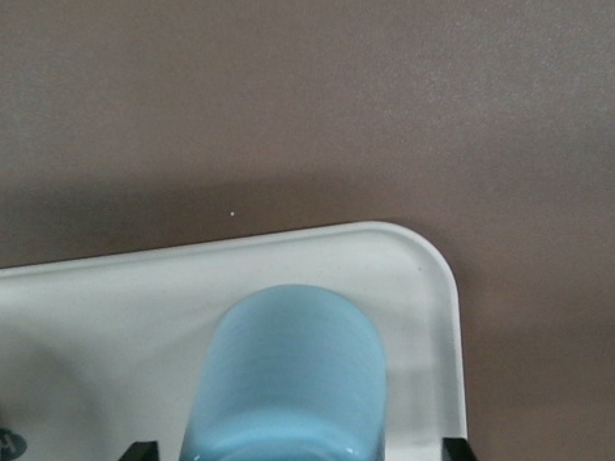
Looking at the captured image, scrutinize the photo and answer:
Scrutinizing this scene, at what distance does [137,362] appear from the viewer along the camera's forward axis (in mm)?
211

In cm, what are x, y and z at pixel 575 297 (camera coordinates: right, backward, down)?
(11.2, -20.4, 2.8)

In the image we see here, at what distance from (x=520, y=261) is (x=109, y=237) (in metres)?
0.165

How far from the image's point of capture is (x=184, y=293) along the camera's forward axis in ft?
0.675

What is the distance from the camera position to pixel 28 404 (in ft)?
0.705

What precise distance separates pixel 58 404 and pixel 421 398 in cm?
15.5

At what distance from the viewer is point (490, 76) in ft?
0.624

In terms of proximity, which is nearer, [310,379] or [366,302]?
[310,379]

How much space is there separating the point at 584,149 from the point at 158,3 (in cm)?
16.9

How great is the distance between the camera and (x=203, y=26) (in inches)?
7.46

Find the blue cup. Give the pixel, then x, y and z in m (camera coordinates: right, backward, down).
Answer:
(285, 426), at (-0.005, -0.123, 0.049)

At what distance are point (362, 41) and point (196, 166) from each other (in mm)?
78

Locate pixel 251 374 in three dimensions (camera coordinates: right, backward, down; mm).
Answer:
(-16, -146, 42)

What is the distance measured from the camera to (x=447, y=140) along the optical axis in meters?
0.194

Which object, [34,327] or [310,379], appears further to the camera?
[34,327]

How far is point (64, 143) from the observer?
0.198m

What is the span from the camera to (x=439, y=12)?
0.187m
